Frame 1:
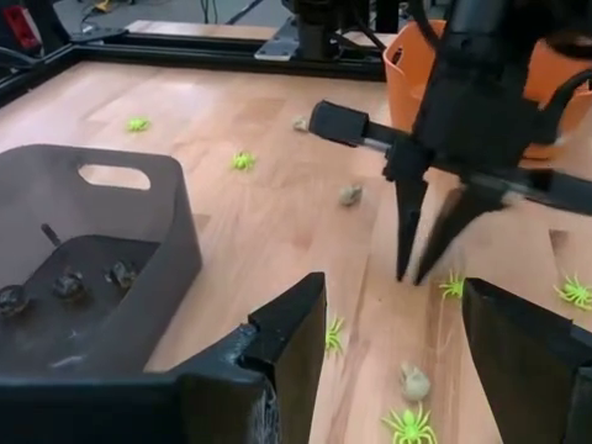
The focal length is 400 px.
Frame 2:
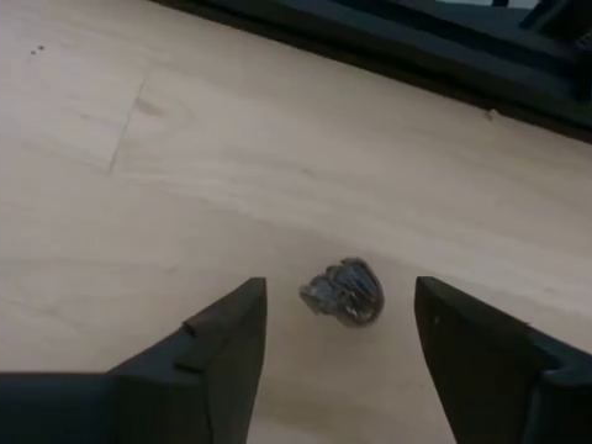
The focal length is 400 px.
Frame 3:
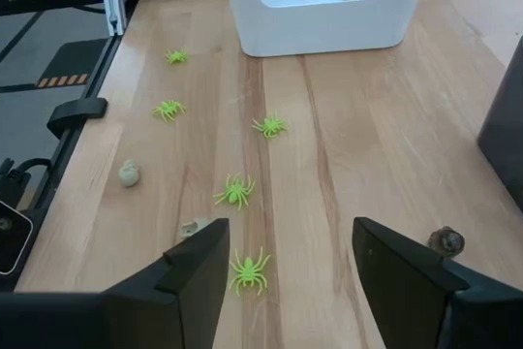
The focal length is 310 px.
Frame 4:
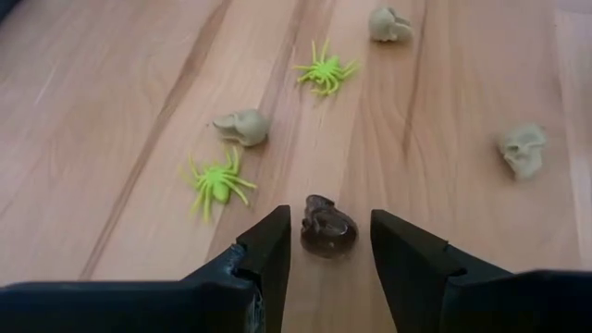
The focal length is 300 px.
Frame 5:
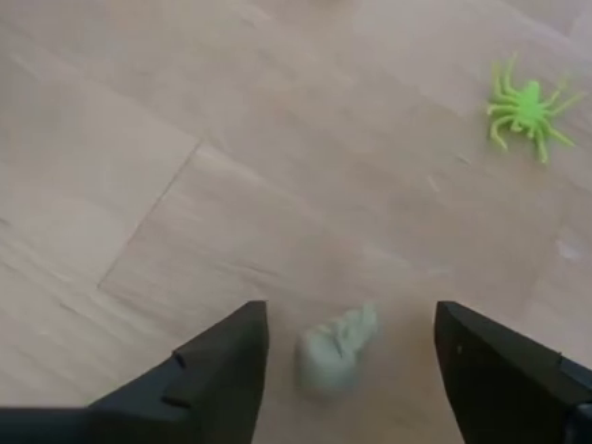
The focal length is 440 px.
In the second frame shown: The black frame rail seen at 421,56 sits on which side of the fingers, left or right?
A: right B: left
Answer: A
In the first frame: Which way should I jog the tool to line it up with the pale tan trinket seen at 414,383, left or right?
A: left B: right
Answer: B
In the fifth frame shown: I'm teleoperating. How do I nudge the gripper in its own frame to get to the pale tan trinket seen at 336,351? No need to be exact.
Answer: 0 centimetres to the left / 1 centimetre down / 0 centimetres forward.
